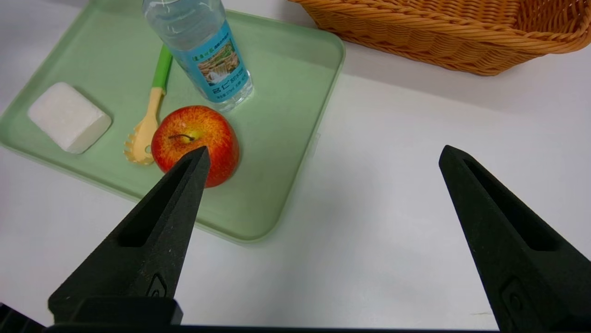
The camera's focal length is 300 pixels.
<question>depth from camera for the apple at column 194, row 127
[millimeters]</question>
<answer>Approximately 275 mm.</answer>
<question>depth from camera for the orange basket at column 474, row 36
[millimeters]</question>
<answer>Approximately 260 mm.</answer>
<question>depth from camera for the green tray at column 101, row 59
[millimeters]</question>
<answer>Approximately 401 mm.</answer>
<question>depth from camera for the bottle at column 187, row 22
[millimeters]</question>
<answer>Approximately 239 mm.</answer>
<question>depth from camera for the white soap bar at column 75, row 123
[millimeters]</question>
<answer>Approximately 337 mm.</answer>
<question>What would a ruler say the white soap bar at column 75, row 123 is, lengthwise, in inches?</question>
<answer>Best guess, 3.4 in.</answer>
